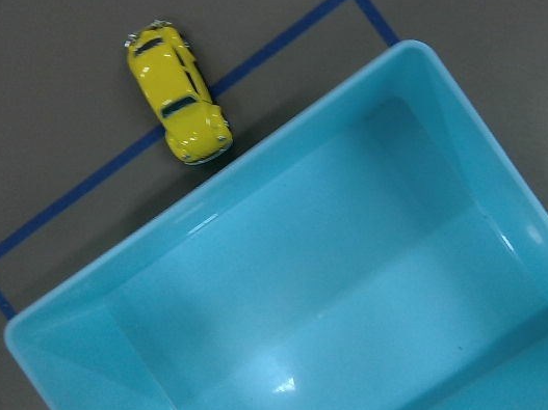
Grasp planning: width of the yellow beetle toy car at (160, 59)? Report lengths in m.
It's about 0.045 m across.
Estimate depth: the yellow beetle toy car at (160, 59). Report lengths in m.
Around 0.358 m.
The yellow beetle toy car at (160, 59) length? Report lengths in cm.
It comes to about 11.4 cm.
